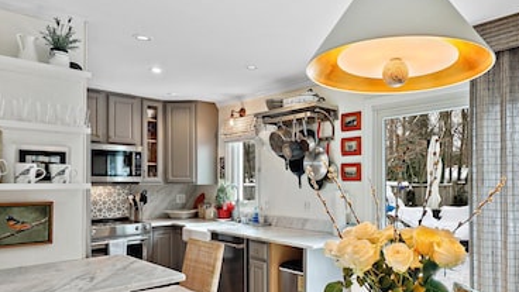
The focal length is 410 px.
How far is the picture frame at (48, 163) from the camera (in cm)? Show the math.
Endpoints: (15, 173), (73, 173)
Real size ≈ 32.6 cm
Size in the image = 73 − 15 = 58 px
Depth = focal length × real size / size in the image = 410 × 32.6 / 58 = 230.4 cm
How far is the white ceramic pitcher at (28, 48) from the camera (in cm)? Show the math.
Endpoints: (26, 34), (26, 59)
Real size ≈ 13.9 cm
Size in the image = 59 − 34 = 25 px
Depth = focal length × real size / size in the image = 410 × 13.9 / 25 = 228.0 cm
